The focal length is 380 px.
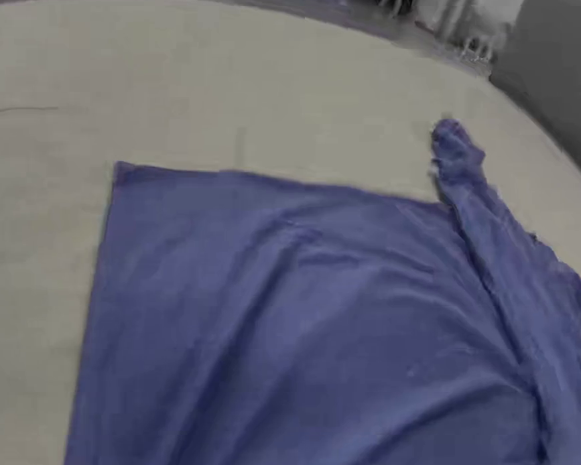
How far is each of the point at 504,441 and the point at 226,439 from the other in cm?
22.6

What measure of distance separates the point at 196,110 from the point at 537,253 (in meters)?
0.489

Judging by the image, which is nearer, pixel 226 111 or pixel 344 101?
pixel 226 111

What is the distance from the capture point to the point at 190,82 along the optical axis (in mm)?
565

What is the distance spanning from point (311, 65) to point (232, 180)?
1.599ft

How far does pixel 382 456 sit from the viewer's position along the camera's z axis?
22.0 cm

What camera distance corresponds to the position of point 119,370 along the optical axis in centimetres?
21.7

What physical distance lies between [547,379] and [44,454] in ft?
1.379

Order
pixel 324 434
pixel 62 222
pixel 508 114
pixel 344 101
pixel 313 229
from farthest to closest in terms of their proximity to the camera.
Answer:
1. pixel 508 114
2. pixel 344 101
3. pixel 313 229
4. pixel 62 222
5. pixel 324 434

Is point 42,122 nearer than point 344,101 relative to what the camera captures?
Yes

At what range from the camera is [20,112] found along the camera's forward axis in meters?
0.420

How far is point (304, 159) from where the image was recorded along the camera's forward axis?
0.468m

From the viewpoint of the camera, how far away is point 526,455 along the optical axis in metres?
0.247

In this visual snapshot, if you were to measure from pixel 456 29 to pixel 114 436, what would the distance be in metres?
7.202

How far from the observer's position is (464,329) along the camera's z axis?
1.075 feet

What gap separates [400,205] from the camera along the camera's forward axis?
1.441 feet

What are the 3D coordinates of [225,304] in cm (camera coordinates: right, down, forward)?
(-4.7, 5.2, 27.3)

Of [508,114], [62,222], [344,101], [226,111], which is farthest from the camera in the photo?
[508,114]

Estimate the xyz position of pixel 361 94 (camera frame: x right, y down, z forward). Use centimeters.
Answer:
(14.0, -26.6, 70.8)

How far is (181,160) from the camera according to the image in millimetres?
405

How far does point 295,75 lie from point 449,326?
21.24 inches

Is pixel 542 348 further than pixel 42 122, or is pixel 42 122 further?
pixel 42 122

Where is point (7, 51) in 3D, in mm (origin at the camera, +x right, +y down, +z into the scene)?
(-537, -402, 579)
